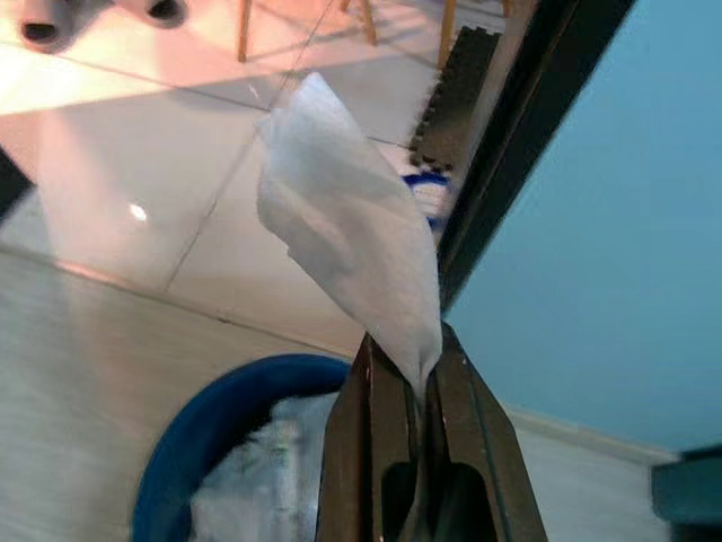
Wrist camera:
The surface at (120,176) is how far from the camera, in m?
0.961 metres

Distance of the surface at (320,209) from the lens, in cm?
8.0 centimetres

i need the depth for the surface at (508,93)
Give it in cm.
29.6 centimetres

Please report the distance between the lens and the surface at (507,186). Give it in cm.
31.4 centimetres

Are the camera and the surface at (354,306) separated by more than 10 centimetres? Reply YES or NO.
NO

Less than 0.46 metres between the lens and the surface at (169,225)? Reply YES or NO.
NO

